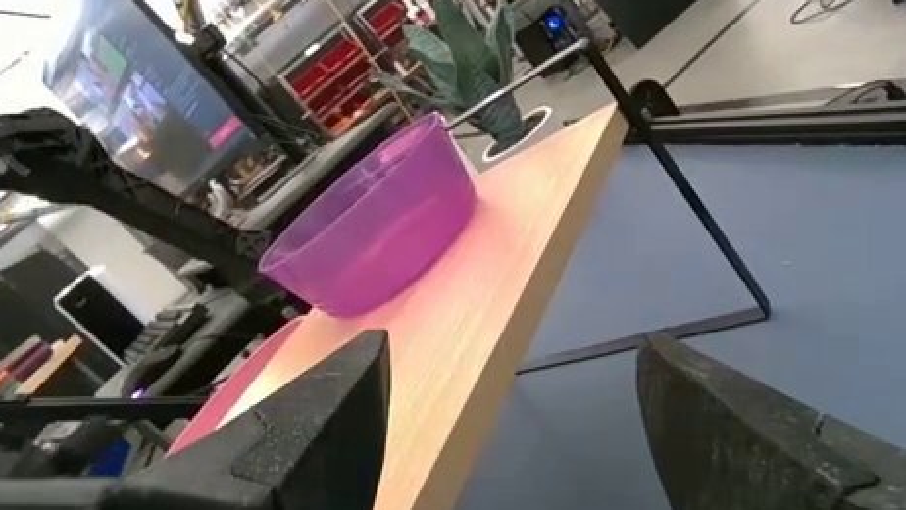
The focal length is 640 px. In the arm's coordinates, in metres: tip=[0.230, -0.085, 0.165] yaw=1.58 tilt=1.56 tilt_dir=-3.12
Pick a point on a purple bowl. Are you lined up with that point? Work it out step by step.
Purple bowl: pixel (377, 216)
Spot straight below the gripper: below the picture
Error right in the picture ≈ -0.049 m
Error up in the picture ≈ 0.147 m
Picture right, in the arm's axes = (cos(yaw), sin(yaw)) = (cos(1.58), sin(1.58)) = (-0.009, 1.000)
Picture up, in the arm's axes = (-sin(yaw), cos(yaw)) = (-1.000, -0.009)
Move = error right · picture right + error up · picture up = -0.049 · (-0.009, 1.000) + 0.147 · (-1.000, -0.009) = (-0.147, -0.050) m
Goal = tip + move = (0.230, -0.085) + (-0.147, -0.050) = (0.083, -0.135) m
Length of the move = √((-0.147)² + (-0.050)²) = 0.155 m
Lined up (within 0.02 m)? 0.155 ≥ 0.02, so no
